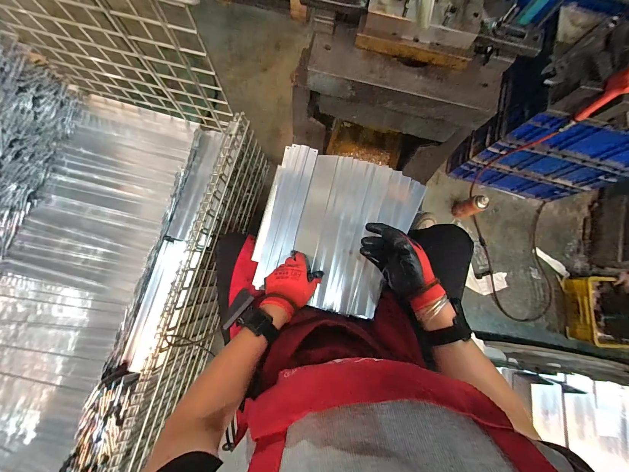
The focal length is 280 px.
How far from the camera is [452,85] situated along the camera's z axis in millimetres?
530

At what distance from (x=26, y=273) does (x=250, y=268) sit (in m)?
0.645

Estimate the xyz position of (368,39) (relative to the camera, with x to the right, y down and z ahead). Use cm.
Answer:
(9.6, -35.0, 49.4)

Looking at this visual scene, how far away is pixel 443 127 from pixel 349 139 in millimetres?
563

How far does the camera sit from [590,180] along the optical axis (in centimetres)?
101.9

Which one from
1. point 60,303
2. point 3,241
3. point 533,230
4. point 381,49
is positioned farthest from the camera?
point 533,230

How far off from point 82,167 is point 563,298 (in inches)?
70.61

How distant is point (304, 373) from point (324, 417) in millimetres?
54

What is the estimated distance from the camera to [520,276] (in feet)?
3.785

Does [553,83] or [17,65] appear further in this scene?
[553,83]

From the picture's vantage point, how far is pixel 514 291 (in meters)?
1.157

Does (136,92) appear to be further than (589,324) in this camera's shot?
No

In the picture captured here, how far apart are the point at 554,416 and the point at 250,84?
1.548m

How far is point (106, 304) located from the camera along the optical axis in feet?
3.113

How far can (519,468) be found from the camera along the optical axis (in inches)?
7.95

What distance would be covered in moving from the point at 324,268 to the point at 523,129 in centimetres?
78.3

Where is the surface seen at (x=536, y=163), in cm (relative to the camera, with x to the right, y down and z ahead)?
(79.3, -25.9, 99.3)

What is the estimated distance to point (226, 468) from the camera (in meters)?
0.209

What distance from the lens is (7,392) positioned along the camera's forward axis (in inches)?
29.41

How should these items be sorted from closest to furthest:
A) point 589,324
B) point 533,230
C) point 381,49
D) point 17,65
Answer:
point 381,49 < point 17,65 < point 589,324 < point 533,230

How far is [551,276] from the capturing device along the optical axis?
1145mm

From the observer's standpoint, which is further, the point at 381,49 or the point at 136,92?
the point at 136,92

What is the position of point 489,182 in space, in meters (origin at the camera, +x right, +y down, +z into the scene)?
(0.772, -0.235, 1.230)
